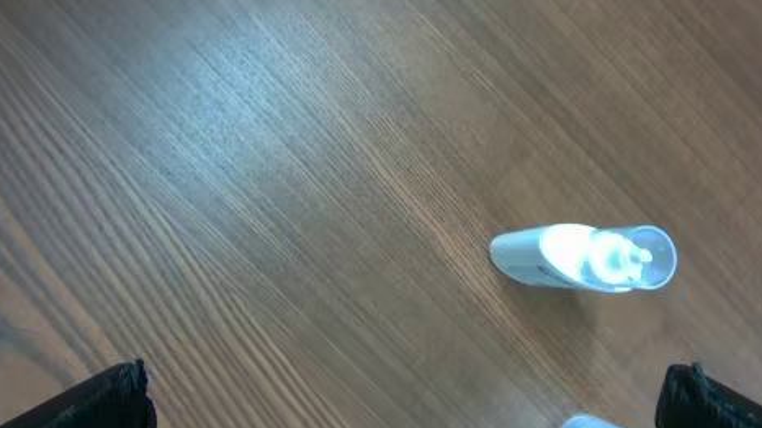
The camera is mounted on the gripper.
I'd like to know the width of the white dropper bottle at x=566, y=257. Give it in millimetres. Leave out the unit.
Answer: 33
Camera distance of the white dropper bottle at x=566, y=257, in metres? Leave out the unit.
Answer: 0.282
